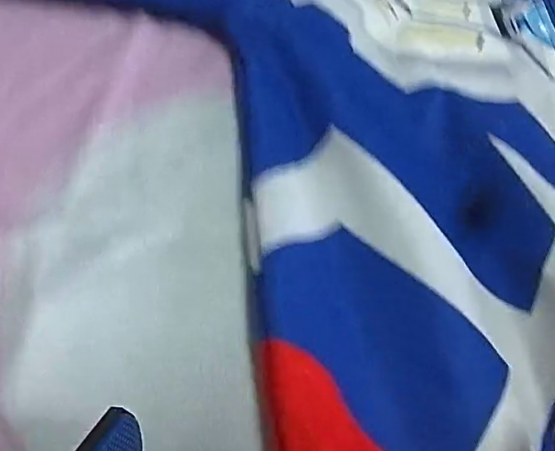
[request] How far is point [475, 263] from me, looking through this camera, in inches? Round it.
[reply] Roughly 6 in.
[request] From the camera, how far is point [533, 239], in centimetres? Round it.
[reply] Roughly 16 cm.
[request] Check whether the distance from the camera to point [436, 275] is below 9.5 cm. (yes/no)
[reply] No.
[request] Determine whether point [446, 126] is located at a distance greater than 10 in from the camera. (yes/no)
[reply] No.
